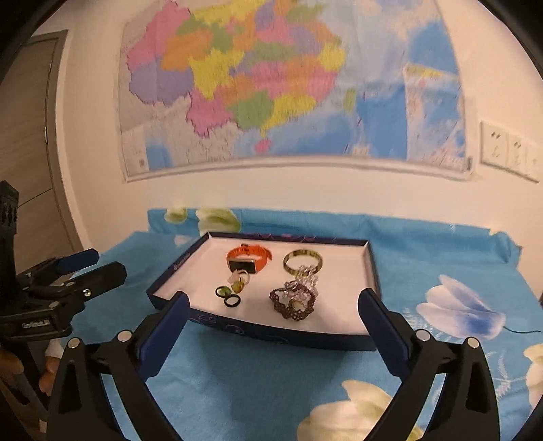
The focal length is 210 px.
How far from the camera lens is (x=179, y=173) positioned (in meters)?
0.472

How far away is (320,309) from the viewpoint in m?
0.239

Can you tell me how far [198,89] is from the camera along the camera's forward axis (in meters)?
0.355

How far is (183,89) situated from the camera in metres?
0.363

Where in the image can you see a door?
(30, 135)

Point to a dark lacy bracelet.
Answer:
(293,302)

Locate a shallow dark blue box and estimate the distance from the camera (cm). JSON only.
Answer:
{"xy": [264, 334], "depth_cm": 19.7}

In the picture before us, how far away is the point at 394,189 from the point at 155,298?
1.401 ft

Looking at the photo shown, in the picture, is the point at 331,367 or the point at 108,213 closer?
the point at 331,367

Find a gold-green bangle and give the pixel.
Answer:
(302, 261)

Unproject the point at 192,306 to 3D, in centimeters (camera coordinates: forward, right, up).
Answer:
(25.6, -10.9, -9.7)

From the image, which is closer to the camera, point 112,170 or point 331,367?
point 331,367

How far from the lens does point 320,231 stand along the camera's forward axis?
15.11 inches

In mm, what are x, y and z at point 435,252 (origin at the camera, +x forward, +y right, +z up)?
(313, 316, -34)

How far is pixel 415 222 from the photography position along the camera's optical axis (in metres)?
0.329

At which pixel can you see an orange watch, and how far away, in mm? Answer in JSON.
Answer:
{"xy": [249, 259], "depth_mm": 303}

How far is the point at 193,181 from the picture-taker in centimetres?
46.7

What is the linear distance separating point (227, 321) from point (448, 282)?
0.320 metres

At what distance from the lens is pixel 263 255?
0.341 meters

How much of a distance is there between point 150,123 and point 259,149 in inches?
13.24

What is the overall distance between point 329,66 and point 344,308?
15.18 inches

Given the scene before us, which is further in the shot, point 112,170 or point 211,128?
point 112,170
